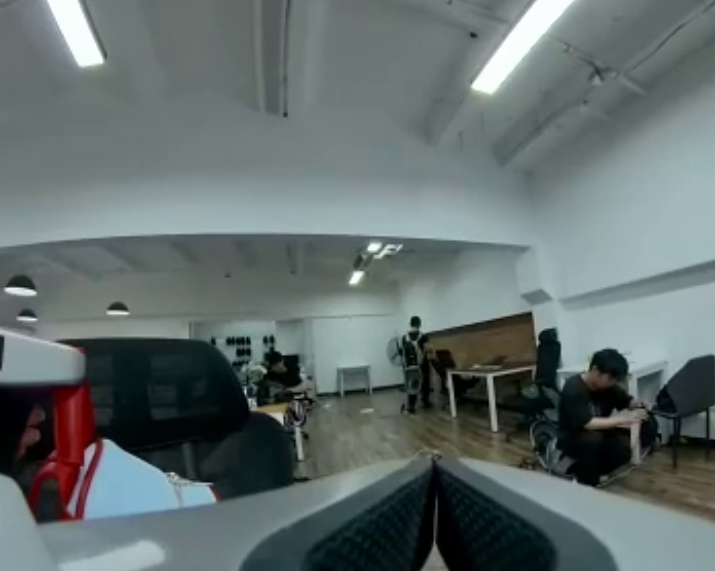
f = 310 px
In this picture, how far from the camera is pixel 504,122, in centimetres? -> 291.1 centimetres
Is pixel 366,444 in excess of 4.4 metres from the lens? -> Nope
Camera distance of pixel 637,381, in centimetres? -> 186.0 centimetres
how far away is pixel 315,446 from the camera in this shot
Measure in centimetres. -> 353.4 centimetres
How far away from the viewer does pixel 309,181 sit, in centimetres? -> 290.4 centimetres
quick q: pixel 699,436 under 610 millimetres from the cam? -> Nope
